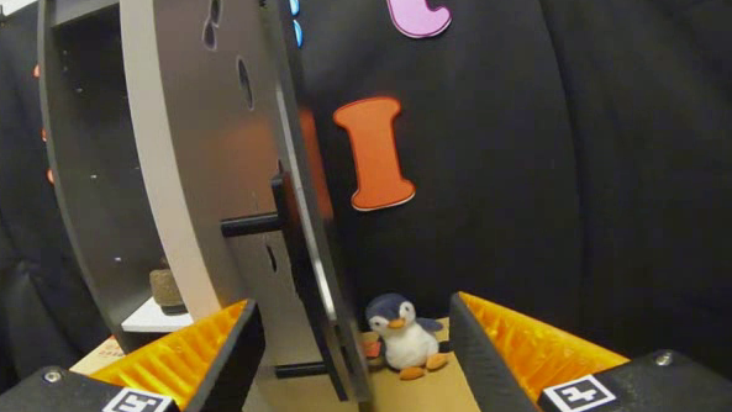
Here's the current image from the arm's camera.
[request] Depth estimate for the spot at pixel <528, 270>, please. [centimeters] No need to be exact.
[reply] About 97 centimeters.
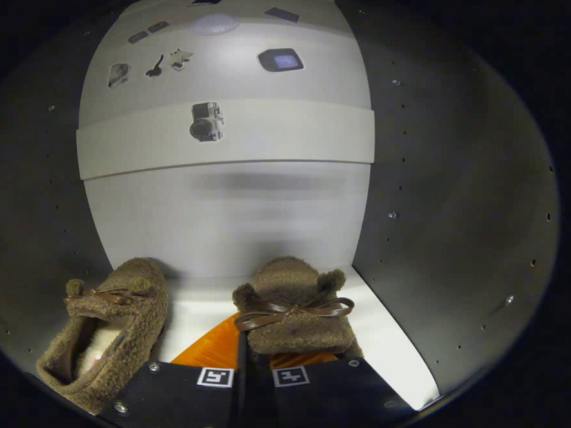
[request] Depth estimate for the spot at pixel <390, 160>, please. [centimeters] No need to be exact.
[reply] About 19 centimeters.
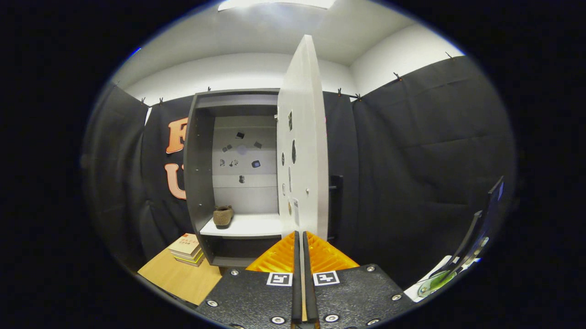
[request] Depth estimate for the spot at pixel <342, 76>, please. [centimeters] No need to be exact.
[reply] About 144 centimeters.
